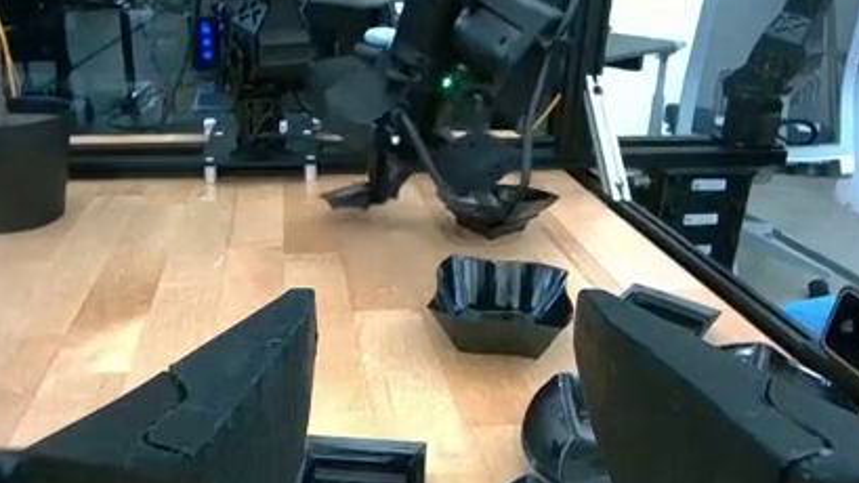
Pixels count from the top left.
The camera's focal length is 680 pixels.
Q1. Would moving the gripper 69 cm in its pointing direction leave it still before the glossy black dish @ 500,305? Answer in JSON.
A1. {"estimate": false}

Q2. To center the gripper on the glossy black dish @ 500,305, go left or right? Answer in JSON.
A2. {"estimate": "right"}

